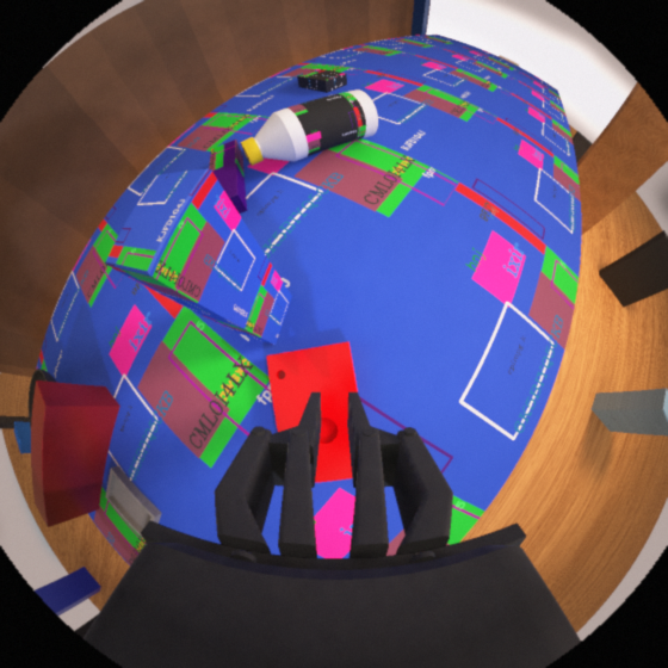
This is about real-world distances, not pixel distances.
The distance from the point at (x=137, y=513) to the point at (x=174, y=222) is 29.9 centimetres.
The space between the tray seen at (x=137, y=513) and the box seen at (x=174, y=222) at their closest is 21.0 centimetres.
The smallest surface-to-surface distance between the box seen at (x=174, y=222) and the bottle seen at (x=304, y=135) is 13.2 centimetres.
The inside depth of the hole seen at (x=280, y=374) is 0.5 centimetres.
